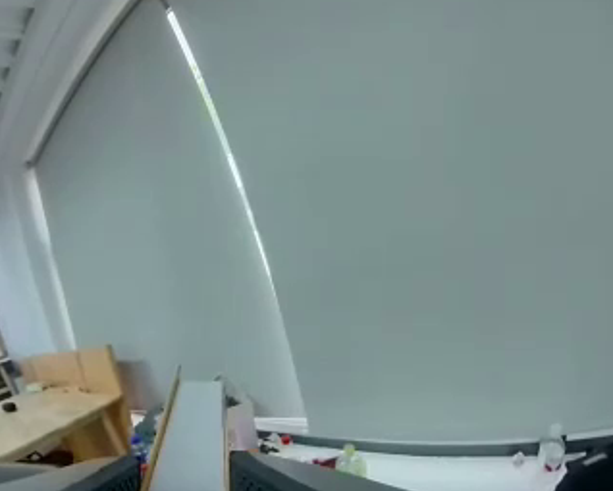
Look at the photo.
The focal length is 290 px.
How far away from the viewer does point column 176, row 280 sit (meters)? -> 1.190 meters or so.
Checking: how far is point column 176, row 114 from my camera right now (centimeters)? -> Estimated at 110.7 centimeters.
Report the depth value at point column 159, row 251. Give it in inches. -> Depth: 47.6 inches.
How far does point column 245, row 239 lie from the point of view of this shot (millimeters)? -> The camera is 1053 millimeters from point column 245, row 239.
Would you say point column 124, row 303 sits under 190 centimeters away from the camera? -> yes
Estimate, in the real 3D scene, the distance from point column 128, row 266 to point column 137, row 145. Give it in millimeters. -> Approximately 614 millimeters.
